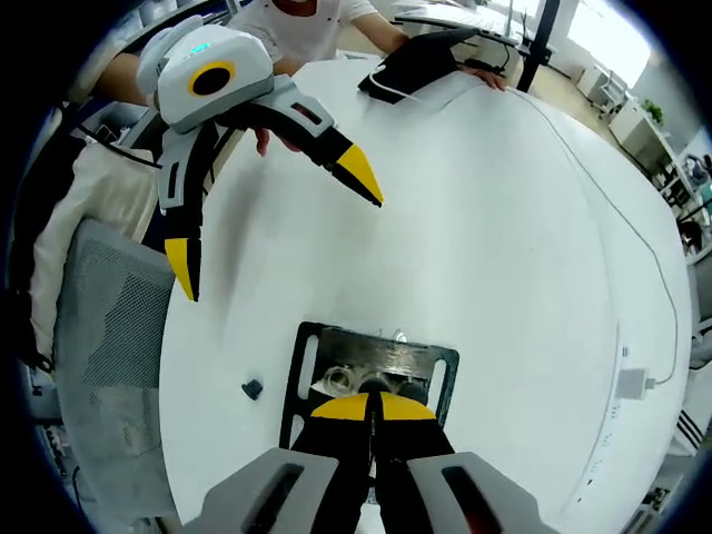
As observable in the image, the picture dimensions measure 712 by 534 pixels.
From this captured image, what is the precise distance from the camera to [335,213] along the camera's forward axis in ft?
0.733

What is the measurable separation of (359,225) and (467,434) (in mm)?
220

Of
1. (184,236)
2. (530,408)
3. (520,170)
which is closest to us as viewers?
(184,236)

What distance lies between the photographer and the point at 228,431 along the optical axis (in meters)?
0.174

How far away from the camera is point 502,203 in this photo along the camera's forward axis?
0.218 m

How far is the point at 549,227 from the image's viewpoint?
8.19 inches

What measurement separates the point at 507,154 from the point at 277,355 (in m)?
0.356

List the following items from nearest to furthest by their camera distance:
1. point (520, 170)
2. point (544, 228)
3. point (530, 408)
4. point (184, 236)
point (184, 236)
point (530, 408)
point (544, 228)
point (520, 170)

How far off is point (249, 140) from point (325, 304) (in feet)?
0.883

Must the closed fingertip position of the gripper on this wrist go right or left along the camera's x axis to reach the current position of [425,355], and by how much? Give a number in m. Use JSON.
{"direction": "right", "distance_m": 0.035}

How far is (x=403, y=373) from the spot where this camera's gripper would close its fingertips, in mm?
26

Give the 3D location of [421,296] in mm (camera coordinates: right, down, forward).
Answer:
(47, 13, 198)

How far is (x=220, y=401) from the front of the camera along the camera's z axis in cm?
18.2

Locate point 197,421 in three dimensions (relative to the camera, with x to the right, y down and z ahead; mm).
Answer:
(-186, 154, 176)

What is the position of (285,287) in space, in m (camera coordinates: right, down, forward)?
(-0.074, 0.006, 0.207)

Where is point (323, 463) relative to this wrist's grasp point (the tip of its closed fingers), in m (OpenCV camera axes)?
(-0.016, -0.010, -0.073)

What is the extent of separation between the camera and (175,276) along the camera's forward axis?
229mm

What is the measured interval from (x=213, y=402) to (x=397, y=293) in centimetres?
21.8

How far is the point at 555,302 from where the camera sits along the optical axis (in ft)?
0.614

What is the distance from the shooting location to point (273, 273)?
0.211 meters

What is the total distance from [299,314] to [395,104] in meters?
0.309

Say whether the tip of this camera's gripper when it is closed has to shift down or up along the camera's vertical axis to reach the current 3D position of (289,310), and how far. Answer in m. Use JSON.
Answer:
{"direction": "up", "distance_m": 0.035}

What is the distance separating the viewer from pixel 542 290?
0.628ft

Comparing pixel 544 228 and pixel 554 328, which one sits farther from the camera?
pixel 544 228

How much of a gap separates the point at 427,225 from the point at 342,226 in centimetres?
8.1

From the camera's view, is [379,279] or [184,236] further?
[379,279]

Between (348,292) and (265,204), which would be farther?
(265,204)
